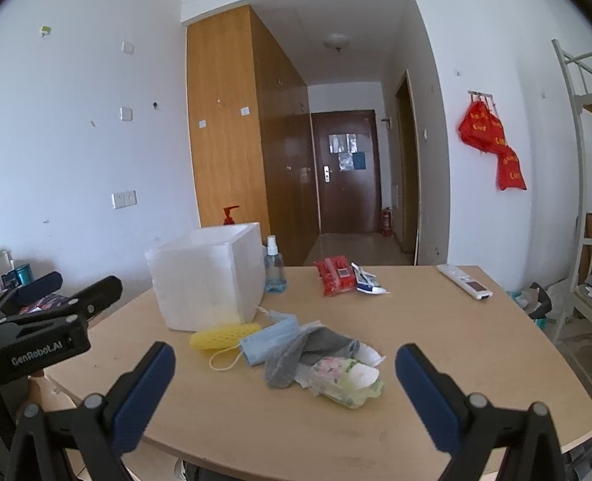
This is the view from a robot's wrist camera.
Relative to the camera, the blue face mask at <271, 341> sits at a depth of 35.7 centimeters.
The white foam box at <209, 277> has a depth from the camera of 39.9 centimeters.
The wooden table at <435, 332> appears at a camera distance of 36.9 centimeters.
